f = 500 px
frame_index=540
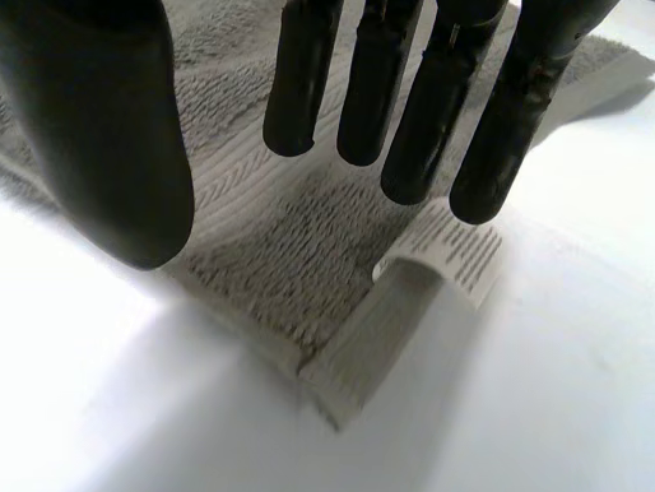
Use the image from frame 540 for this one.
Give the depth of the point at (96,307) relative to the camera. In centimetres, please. 15.6 centimeters
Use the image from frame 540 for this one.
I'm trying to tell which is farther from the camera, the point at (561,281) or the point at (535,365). The point at (561,281)
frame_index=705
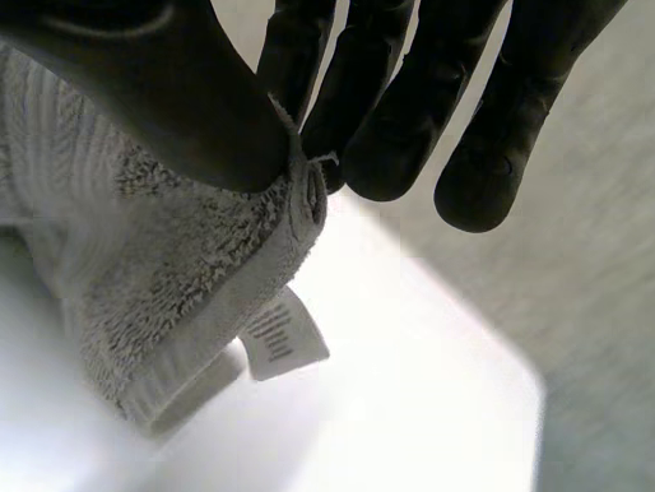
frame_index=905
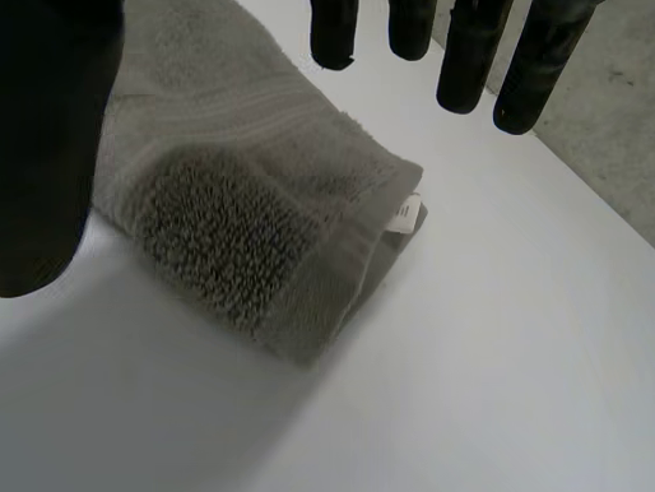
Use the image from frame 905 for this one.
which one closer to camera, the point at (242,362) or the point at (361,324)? The point at (242,362)
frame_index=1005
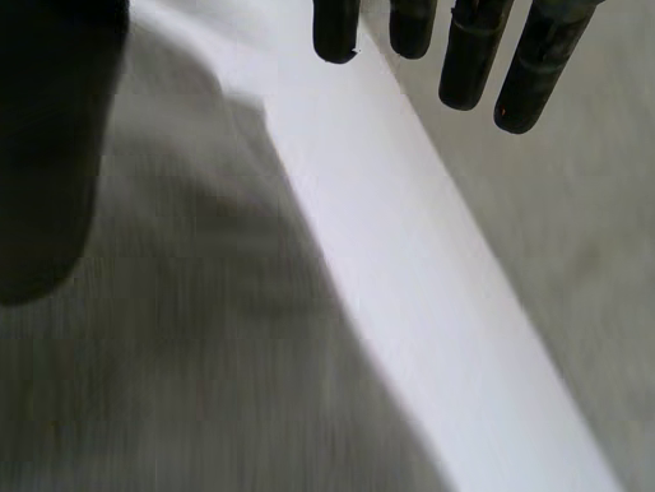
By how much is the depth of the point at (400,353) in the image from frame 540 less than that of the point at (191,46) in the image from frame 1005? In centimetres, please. 22.5 centimeters
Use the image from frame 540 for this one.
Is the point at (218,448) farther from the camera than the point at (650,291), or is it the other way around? The point at (650,291)
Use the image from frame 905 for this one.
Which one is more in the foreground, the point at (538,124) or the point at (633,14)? The point at (633,14)
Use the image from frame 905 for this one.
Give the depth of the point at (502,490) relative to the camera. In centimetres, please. 21.4 centimeters
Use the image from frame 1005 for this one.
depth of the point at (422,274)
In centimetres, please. 48.9 centimeters
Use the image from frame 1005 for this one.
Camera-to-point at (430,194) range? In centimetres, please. 64.1 centimeters
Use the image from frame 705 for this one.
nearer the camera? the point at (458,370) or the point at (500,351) The point at (458,370)
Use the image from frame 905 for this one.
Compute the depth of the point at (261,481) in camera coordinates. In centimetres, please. 15.5 centimeters
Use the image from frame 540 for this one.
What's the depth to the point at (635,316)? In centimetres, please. 19.6 centimeters
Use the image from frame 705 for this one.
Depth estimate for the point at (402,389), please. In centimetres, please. 53.5 centimeters
